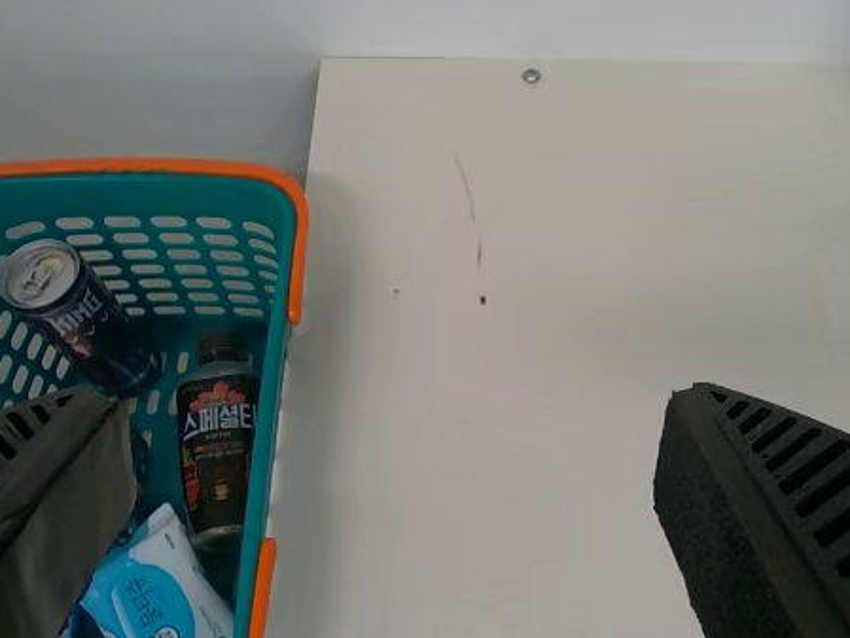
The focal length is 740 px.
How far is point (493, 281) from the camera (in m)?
0.504
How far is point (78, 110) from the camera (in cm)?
64.1
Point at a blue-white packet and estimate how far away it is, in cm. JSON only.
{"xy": [165, 620], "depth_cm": 48.3}
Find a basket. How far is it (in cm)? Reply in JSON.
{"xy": [267, 396], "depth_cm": 40.1}
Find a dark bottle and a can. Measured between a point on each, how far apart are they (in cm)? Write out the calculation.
Dark bottle: pixel (220, 438), depth ≈ 52.6 cm
Can: pixel (97, 332), depth ≈ 52.6 cm
Difference across the image ≈ 11.7 cm
Depth difference = 52.6 - 52.6 = 0.0 cm
Total distance = sqrt(difference across the image^2 + depth difference^2) = sqrt(11.7^2 + 0.0^2) = 11.7 cm
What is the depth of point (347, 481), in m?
0.443
